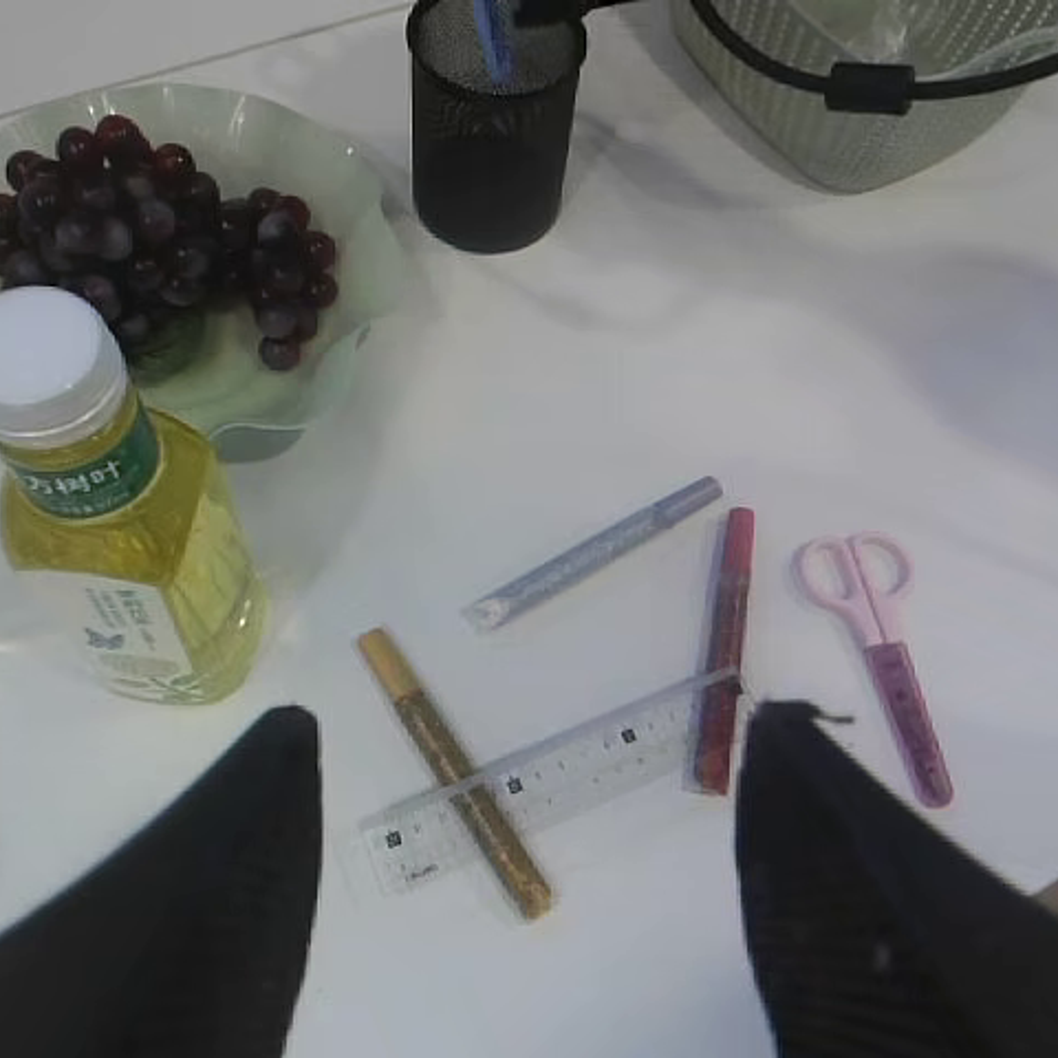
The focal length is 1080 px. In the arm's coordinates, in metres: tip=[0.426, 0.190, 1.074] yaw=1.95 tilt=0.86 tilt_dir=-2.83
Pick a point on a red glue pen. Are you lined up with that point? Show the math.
Red glue pen: pixel (721, 649)
Spot straight below the gripper: (452, 981)
Error right in the picture ≈ 0.109 m
Error up in the picture ≈ 0.129 m
Picture right, in the arm's axes = (cos(yaw), sin(yaw)) = (cos(1.95), sin(1.95)) = (-0.370, 0.929)
Picture up, in the arm's axes = (-sin(yaw), cos(yaw)) = (-0.929, -0.370)
Move = error right * picture right + error up * picture up = 0.109 * (-0.370, 0.929) + 0.129 * (-0.929, -0.370) = (-0.160, 0.054) m
Target = tip + move = (0.426, 0.190) + (-0.160, 0.054) = (0.266, 0.244) m
Distance to move = sqrt((-0.160)^2 + 0.054^2) = 0.169 m
Lined up (within 0.02 m)? 0.169 >= 0.02, so no
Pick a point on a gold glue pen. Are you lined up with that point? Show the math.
Gold glue pen: pixel (457, 772)
Spot straight below the gripper: (452, 981)
Error right in the picture ≈ 0.000 m
Error up in the picture ≈ 0.074 m
Picture right, in the arm's axes = (cos(yaw), sin(yaw)) = (cos(1.95), sin(1.95)) = (-0.370, 0.929)
Picture up, in the arm's axes = (-sin(yaw), cos(yaw)) = (-0.929, -0.370)
Move = error right * picture right + error up * picture up = 0.000 * (-0.370, 0.929) + 0.074 * (-0.929, -0.370) = (-0.069, -0.027) m
Target = tip + move = (0.426, 0.190) + (-0.069, -0.027) = (0.357, 0.163) m
Distance to move = sqrt((-0.069)^2 + (-0.027)^2) = 0.074 m
Lined up (within 0.02 m)? 0.074 >= 0.02, so no
